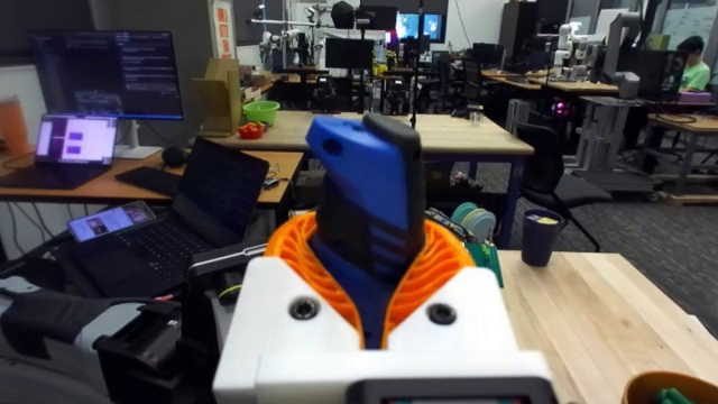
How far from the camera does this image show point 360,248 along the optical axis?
0.123 meters

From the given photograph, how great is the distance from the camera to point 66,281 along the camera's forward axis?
789mm

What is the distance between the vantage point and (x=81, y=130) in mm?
1510

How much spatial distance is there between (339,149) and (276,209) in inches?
46.41

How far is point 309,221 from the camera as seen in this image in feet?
0.436

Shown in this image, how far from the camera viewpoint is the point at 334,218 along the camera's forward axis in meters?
0.124

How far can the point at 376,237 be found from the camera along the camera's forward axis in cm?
12.1

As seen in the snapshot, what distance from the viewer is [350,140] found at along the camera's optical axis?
0.382 feet

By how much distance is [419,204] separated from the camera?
119 millimetres

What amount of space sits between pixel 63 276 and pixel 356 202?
2.964ft

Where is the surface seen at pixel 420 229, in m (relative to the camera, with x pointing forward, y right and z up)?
(0.120, 0.016, -0.010)

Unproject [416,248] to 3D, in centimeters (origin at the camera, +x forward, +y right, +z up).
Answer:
(12.0, 1.5, -1.5)

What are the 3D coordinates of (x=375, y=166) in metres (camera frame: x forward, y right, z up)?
(0.116, 0.003, 0.008)

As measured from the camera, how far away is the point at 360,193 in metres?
0.119
